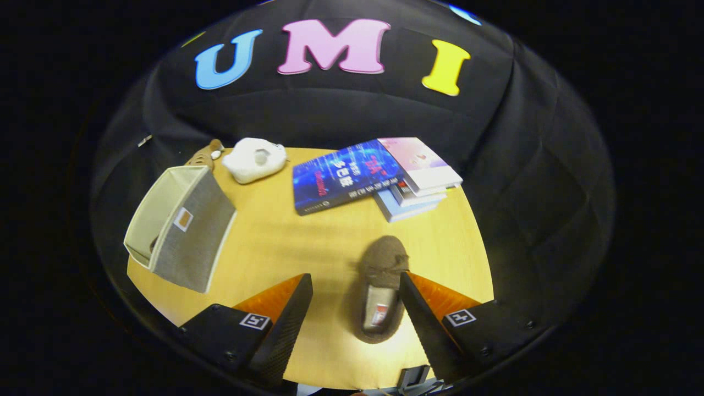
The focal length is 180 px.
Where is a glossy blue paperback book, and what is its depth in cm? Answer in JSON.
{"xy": [338, 177], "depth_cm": 42.6}
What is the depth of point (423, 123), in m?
0.635
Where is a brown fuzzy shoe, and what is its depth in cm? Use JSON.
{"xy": [385, 259], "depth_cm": 29.2}
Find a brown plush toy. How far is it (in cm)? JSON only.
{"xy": [209, 153], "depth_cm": 52.8}
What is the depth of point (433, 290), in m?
0.105
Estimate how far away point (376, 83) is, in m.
0.494
